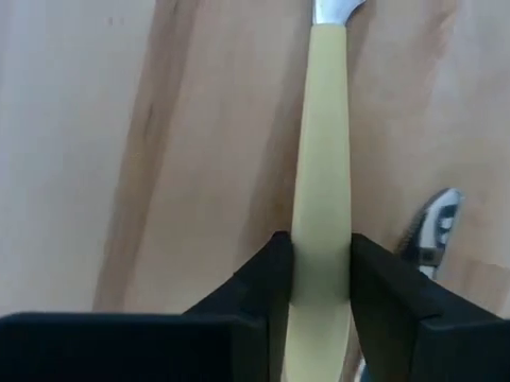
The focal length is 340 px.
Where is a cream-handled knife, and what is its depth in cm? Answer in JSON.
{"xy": [322, 159], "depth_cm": 10.0}
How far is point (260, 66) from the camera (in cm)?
10.4
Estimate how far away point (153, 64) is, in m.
0.105
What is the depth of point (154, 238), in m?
0.113
